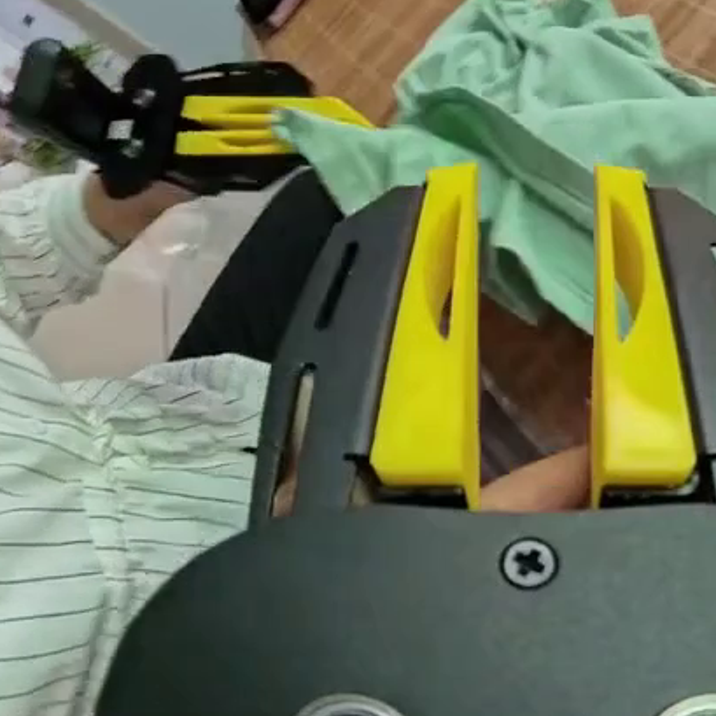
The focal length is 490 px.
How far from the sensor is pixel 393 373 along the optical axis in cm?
7.9

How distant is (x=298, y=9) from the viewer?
0.839 meters

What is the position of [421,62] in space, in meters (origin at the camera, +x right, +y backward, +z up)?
(0.054, -0.479, 0.327)

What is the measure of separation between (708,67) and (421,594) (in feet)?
1.475

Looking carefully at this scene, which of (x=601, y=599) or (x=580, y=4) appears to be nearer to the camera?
(x=601, y=599)

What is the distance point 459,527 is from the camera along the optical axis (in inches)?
2.23

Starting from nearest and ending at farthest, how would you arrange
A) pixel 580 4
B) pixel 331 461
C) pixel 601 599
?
pixel 601 599 → pixel 331 461 → pixel 580 4

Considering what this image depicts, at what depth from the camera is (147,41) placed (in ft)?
5.360

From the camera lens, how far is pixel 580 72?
1.102 ft

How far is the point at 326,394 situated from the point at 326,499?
0.017 metres

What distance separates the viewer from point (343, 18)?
27.65 inches

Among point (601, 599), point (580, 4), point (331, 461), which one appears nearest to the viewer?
point (601, 599)

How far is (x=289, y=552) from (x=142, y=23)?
2.150 metres

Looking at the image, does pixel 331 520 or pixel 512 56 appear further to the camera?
pixel 512 56

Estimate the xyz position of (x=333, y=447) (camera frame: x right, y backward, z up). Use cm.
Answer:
(-0.4, -7.5, -1.3)

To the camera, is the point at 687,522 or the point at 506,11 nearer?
the point at 687,522

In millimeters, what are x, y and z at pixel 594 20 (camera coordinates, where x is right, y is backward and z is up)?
(211, -345, 318)

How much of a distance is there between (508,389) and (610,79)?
11.14 inches

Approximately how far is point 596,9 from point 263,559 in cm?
51.2

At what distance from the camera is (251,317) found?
2.044 ft

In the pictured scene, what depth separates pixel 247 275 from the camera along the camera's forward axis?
24.87 inches

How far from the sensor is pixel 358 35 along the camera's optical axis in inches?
25.88
